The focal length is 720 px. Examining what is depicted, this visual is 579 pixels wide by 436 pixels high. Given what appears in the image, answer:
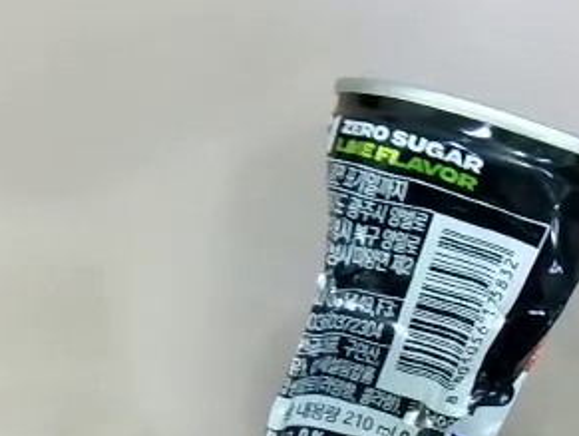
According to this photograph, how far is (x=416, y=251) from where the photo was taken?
104 mm

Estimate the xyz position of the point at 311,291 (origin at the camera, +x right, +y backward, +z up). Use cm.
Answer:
(0.5, -15.6, -1.6)

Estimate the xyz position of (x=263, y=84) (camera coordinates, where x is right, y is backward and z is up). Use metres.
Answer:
(-0.006, -0.157, 0.029)

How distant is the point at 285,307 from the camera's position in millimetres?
158

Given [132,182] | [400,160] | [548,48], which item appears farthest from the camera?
[132,182]

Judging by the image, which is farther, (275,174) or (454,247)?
(275,174)

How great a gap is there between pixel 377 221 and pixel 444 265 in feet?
0.04

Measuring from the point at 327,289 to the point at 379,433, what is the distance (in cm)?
2.5

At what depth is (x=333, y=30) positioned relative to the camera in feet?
0.50

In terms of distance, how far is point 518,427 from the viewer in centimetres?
14.6

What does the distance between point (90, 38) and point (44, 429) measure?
0.330 ft

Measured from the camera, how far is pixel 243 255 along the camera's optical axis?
160 mm

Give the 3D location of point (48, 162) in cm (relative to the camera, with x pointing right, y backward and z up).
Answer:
(-5.9, -17.2, 1.5)

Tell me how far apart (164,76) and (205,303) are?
0.174 ft

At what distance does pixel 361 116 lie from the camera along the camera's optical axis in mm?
106

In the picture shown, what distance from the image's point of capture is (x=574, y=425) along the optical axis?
0.14 metres

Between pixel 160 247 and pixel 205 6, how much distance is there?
2.22 inches

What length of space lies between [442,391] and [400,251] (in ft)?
0.08

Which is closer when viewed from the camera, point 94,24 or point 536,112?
point 536,112

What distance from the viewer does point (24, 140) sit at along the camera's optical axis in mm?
173

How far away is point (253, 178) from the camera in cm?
15.9

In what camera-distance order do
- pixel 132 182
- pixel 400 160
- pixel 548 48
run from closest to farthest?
pixel 400 160
pixel 548 48
pixel 132 182

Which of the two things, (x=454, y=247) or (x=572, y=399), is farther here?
(x=572, y=399)
